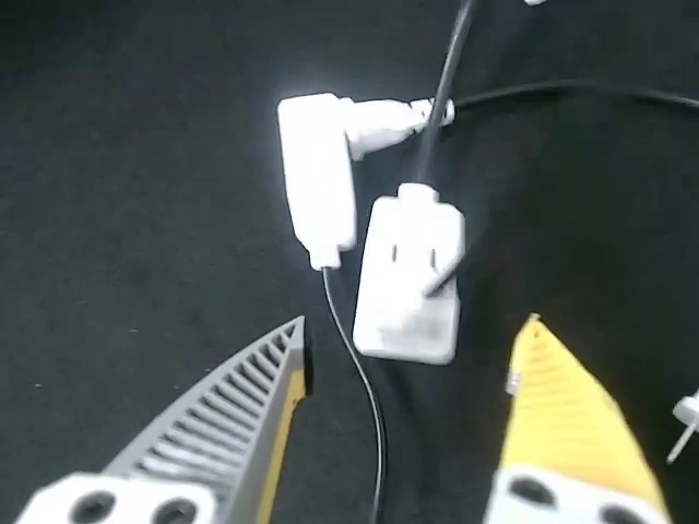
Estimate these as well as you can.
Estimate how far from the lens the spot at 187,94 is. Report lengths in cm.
~20.1 centimetres
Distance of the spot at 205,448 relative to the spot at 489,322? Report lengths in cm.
~10.8 centimetres
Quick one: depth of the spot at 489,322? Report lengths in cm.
~16.4 centimetres
